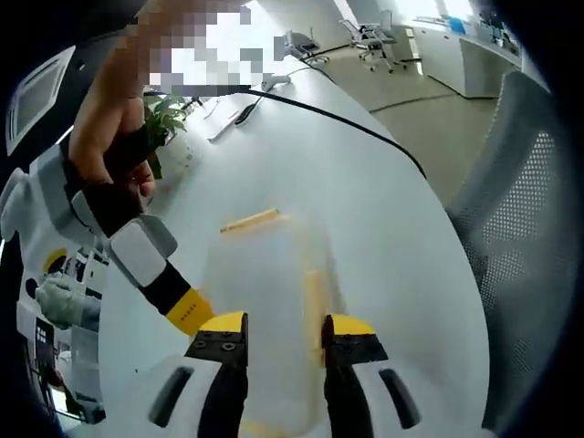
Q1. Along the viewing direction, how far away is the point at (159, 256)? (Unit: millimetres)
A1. Approximately 83 millimetres.

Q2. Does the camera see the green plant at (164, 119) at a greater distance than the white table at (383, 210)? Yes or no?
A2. Yes

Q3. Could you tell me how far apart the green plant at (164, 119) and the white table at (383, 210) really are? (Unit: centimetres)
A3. The distance is about 61.4 centimetres.

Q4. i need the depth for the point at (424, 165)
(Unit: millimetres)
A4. Estimated at 1058 millimetres.

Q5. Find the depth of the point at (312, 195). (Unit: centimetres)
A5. The point at (312, 195) sits about 25.2 centimetres away.

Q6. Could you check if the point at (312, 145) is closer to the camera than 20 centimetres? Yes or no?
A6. No

